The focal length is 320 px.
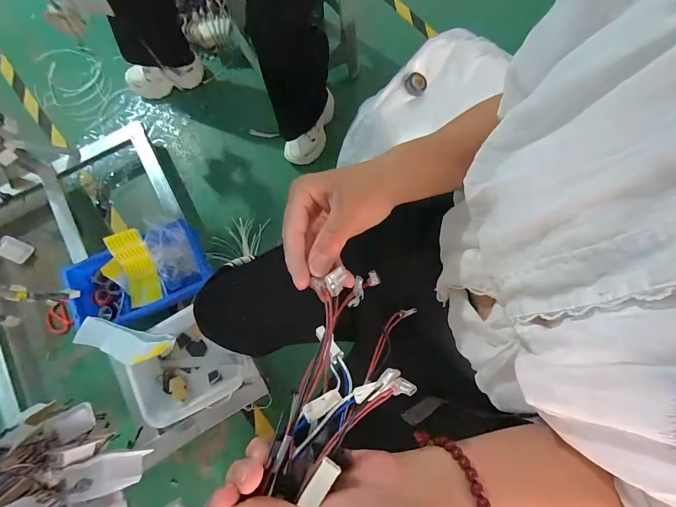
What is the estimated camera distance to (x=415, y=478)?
0.654 ft

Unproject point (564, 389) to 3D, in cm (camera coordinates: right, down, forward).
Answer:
(14.0, 8.4, 19.8)

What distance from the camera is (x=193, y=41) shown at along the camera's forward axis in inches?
46.39

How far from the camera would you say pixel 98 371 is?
1.057 metres

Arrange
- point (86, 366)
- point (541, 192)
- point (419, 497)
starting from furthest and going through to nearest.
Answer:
point (86, 366), point (541, 192), point (419, 497)

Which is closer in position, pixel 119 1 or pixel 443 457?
pixel 443 457

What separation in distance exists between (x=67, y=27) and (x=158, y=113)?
0.383 m

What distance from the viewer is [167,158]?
111.3 centimetres

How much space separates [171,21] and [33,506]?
1.292 meters

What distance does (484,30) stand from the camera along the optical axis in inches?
60.71

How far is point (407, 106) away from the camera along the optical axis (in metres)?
0.818

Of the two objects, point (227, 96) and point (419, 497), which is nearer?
point (419, 497)

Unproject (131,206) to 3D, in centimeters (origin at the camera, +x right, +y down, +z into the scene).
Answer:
(-70.0, -16.1, 109.7)

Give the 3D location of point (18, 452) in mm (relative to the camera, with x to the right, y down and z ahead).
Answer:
(-580, 360, 591)

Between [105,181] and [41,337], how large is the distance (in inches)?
21.26

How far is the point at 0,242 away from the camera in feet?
3.375

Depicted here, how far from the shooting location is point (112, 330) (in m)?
0.843

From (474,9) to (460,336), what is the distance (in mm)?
1710

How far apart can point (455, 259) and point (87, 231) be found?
1.234 m

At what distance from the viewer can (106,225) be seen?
1.098m

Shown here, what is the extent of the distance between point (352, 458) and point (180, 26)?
139.0 cm

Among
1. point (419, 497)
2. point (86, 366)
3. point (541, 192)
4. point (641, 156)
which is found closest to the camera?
point (641, 156)

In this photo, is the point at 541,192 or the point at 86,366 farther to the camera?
the point at 86,366
